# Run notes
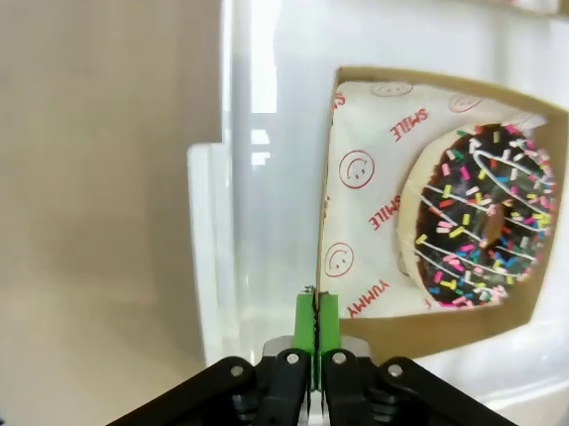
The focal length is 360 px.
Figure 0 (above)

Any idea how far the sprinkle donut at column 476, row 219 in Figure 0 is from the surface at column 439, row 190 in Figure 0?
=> About 27 millimetres, straight-line.
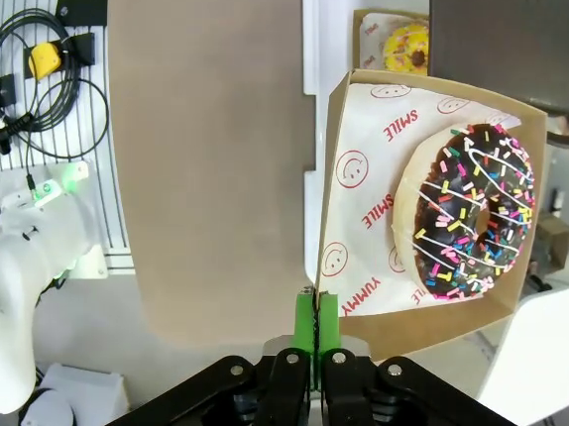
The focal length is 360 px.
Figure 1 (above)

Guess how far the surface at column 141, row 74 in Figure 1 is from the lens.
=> The depth is 419 millimetres.
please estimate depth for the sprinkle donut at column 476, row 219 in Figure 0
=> 158 millimetres from the camera.
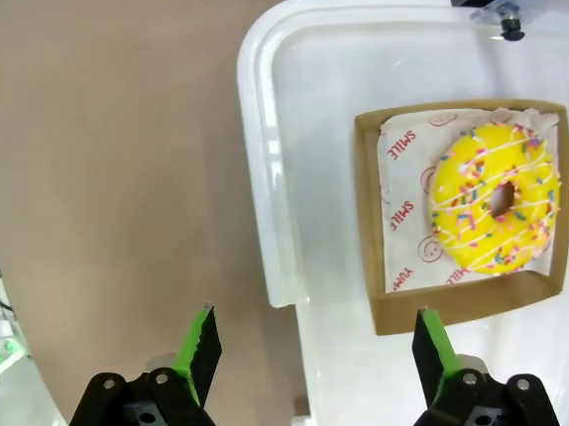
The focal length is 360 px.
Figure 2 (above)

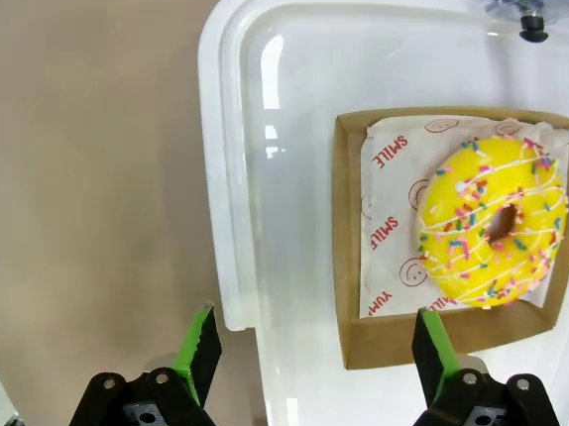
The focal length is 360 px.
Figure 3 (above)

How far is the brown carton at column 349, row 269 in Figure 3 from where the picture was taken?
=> I'd estimate 194 millimetres.
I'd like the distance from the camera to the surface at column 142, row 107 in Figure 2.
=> Its depth is about 219 millimetres.
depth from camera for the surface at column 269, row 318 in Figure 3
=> Close to 201 millimetres.
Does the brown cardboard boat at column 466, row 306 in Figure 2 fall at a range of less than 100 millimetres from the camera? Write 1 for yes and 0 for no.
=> 0
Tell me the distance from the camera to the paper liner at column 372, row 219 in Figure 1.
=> Close to 171 millimetres.
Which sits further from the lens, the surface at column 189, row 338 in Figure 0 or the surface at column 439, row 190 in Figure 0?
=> It would be the surface at column 189, row 338 in Figure 0.
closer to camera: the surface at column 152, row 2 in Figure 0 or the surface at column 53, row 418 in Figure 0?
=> The surface at column 152, row 2 in Figure 0.
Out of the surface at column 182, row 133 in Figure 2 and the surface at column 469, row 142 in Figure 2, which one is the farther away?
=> The surface at column 182, row 133 in Figure 2, I'd say.
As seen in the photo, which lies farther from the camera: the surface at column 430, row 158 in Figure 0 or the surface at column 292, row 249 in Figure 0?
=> The surface at column 292, row 249 in Figure 0, I'd say.
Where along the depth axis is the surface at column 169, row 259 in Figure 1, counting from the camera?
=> The surface at column 169, row 259 in Figure 1 sits about 518 millimetres away.
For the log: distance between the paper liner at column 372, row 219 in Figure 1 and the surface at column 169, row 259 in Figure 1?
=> Just about 415 millimetres.
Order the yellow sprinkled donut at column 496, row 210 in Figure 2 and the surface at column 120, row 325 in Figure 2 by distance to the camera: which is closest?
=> The yellow sprinkled donut at column 496, row 210 in Figure 2, I think.
